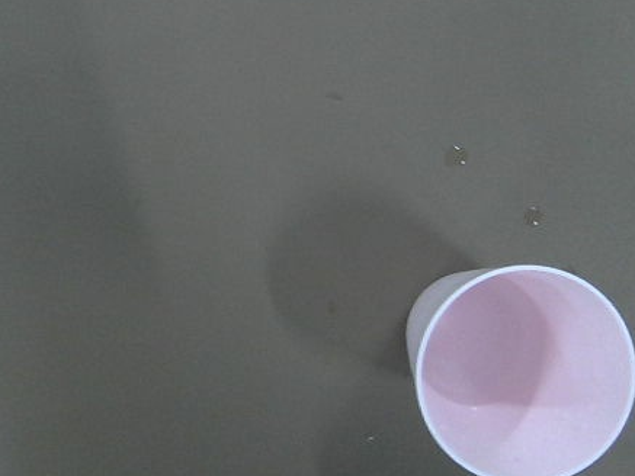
How far does the surface at (212, 283) lie from the point of view of this shot? Answer in a sentence.
Answer: Relative to the camera, the surface at (212, 283) sits at a depth of 31.7 cm.
Distance from the surface at (80, 330) to the surface at (416, 254)? Answer in a sentence.
Answer: The Euclidean distance from the surface at (416, 254) to the surface at (80, 330) measures 16.1 cm.
Depth of the surface at (125, 89) from the viewer? Answer in a sentence.
Answer: The distance from the camera to the surface at (125, 89) comes out to 31.2 cm.
Report the point-to-point distance between the surface at (393, 158) and the surface at (212, 283). Answer in a sentence.
Answer: The distance separating the surface at (393, 158) and the surface at (212, 283) is roughly 10.3 cm.
Could you estimate how far the surface at (327, 3) is from the camera? Answer in a sentence.
Answer: The distance from the camera to the surface at (327, 3) comes out to 31.3 cm.
At what distance from the camera does the surface at (416, 254) appear? Answer in a sentence.
Answer: The camera sees the surface at (416, 254) at a depth of 32.0 cm.
I'd like the distance from the camera to the surface at (393, 158). Answer in a sentence.
Answer: Seen from the camera, the surface at (393, 158) lies at a depth of 31.7 cm.
